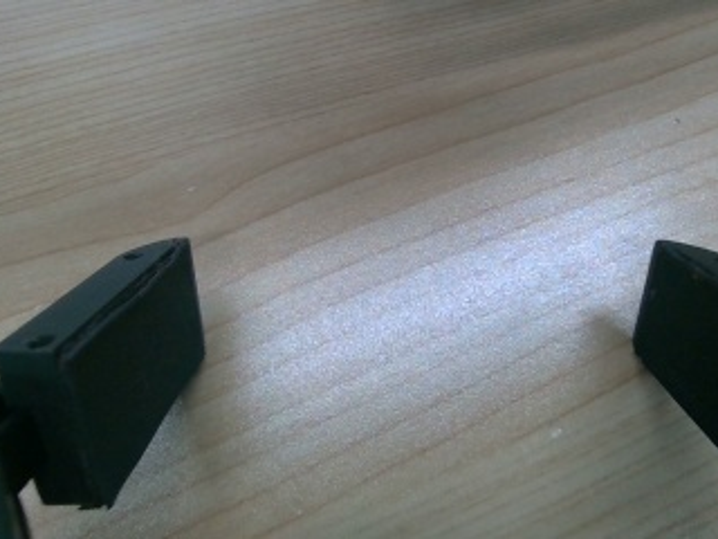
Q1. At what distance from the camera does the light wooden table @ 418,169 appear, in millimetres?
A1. 116 millimetres

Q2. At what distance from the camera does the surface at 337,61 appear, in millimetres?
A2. 132 millimetres

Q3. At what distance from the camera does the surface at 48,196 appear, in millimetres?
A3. 117 millimetres

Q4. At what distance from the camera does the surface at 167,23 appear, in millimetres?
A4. 139 millimetres

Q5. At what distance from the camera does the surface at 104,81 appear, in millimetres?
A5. 131 millimetres

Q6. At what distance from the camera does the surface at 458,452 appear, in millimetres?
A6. 90 millimetres

